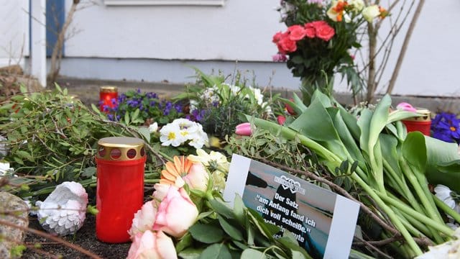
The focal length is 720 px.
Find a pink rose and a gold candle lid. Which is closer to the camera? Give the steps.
Pink rose: at (175, 213), depth ≈ 80.6 cm
Gold candle lid: at (120, 148), depth ≈ 92.2 cm
Comparison: 80.6 < 92.2
Closer: pink rose
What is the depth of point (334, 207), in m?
0.80
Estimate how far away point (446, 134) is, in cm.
137.1
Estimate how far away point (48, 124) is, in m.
1.14
